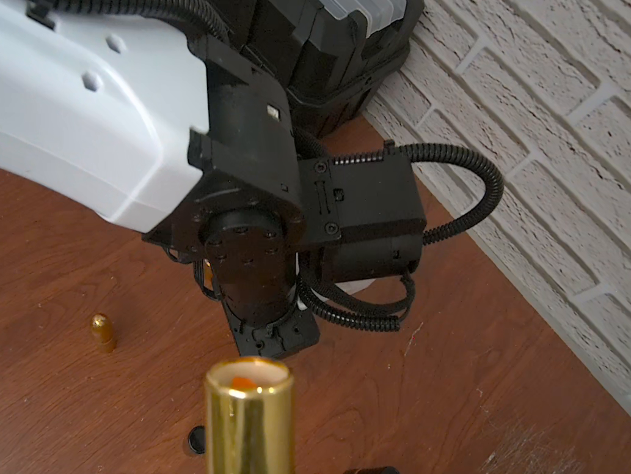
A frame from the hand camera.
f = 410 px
1. The lipstick at (x=250, y=426) or the point at (x=401, y=372), which one's closer?
the lipstick at (x=250, y=426)
2. How much distance lies between the point at (x=209, y=221) and the lipstick at (x=250, y=426), point to point?
11.2 cm
3. From this vantage point, how far off is the point at (x=62, y=289)?
39.1 cm
4. What's the range from the camera to the point at (x=349, y=18)?
44.3 cm
5. What's the as-the-crow-flies distance from the point at (x=62, y=289) to the point at (x=49, y=118)?
34.0 cm
